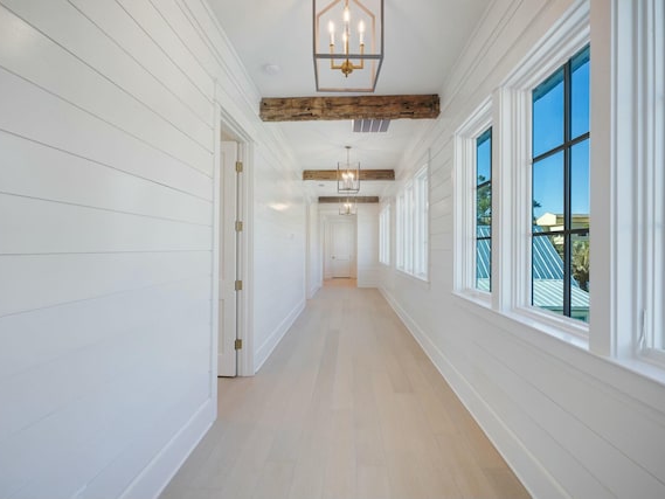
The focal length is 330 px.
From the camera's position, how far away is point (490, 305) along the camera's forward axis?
225cm

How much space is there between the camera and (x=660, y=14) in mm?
1094

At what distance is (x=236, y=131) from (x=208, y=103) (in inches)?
25.0

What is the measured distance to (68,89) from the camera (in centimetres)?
109

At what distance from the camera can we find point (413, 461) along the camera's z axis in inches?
73.8

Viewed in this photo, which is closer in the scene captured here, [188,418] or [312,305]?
[188,418]

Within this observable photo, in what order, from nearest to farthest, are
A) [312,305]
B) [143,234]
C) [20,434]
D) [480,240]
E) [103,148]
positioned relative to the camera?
[20,434], [103,148], [143,234], [480,240], [312,305]

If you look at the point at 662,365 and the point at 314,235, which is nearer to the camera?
the point at 662,365

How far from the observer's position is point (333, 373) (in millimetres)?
3200

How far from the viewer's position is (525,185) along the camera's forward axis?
196 centimetres

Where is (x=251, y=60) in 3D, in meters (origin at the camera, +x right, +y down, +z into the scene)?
(-0.65, -1.54, 2.72)

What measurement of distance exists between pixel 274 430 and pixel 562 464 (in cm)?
160

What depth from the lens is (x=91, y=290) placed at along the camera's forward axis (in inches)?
47.5

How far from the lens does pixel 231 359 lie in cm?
315

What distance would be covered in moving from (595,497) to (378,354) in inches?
103

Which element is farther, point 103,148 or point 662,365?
point 103,148

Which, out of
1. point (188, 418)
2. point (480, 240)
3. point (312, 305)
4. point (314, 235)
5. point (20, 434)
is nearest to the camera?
point (20, 434)

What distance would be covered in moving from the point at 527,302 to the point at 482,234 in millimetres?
781

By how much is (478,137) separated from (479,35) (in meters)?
0.75

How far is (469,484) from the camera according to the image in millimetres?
1684

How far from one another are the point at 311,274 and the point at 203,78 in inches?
260

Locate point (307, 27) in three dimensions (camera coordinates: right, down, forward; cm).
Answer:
(-17, -153, 230)

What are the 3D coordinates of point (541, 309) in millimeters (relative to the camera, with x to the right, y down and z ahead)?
(1152, 327, 1808)
